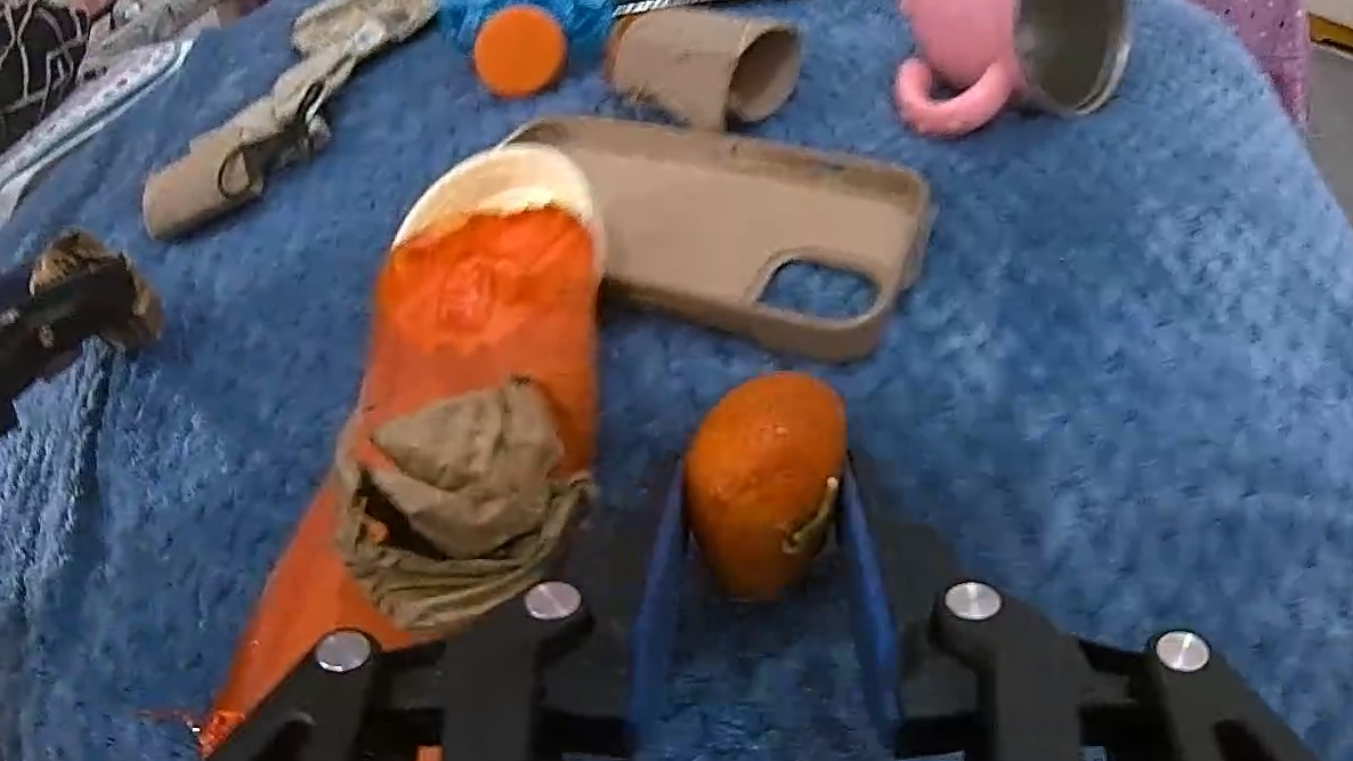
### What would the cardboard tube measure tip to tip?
Approximately 0.072 meters

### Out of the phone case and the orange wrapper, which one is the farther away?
The phone case

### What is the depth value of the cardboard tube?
Approximately 0.230 meters

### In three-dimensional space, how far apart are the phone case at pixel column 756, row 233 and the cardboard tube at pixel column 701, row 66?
Approximately 0.069 meters

